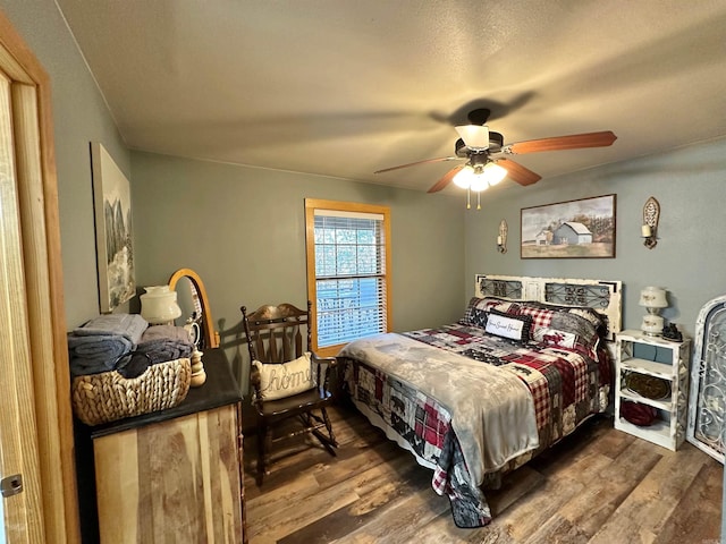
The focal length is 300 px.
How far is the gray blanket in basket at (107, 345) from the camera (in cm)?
89.7
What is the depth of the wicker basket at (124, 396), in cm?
88.8
